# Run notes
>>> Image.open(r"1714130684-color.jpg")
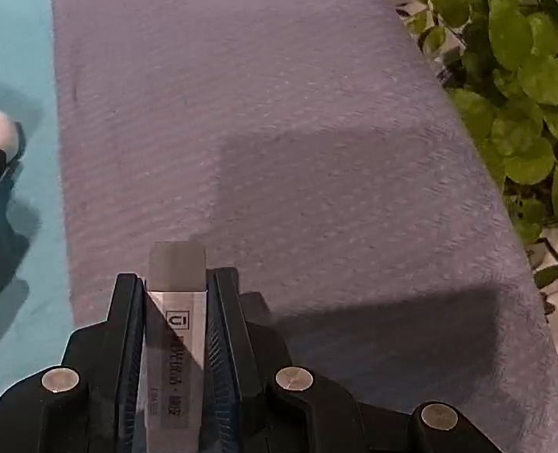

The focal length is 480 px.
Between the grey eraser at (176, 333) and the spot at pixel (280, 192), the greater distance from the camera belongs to the spot at pixel (280, 192).
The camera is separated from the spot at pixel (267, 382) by 8.6 cm.
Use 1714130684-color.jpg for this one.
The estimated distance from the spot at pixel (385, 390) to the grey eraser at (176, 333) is 6.4 cm.
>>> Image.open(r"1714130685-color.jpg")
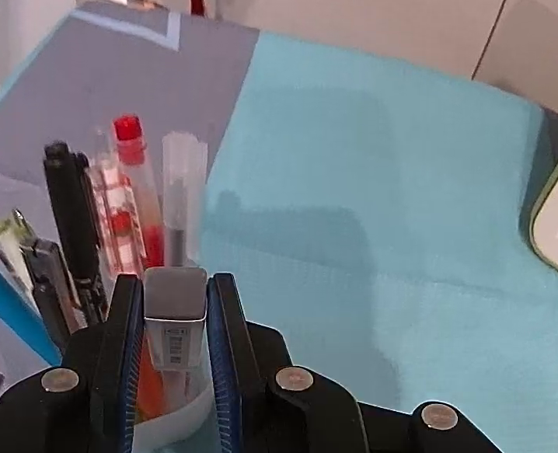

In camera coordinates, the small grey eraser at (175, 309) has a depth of 11.6 cm.
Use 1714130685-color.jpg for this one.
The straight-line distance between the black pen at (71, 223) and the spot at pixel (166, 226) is 3.0 cm.
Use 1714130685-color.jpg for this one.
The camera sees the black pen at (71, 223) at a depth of 13.9 cm.
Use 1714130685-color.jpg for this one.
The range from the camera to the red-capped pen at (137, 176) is 13.5 cm.
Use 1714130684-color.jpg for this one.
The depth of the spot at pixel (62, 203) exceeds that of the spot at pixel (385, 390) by 3.6 cm.
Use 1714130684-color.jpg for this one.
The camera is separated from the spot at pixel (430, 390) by 13.3 cm.
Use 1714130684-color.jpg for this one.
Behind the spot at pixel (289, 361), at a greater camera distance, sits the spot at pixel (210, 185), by 7.3 cm.
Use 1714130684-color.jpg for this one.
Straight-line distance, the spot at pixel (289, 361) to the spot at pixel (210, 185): 8.8 cm.
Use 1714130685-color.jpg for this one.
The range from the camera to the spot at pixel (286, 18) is 58.0 cm.
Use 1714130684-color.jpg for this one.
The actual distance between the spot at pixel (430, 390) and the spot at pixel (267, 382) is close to 7.0 cm.
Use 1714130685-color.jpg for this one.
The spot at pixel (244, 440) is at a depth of 7.6 cm.
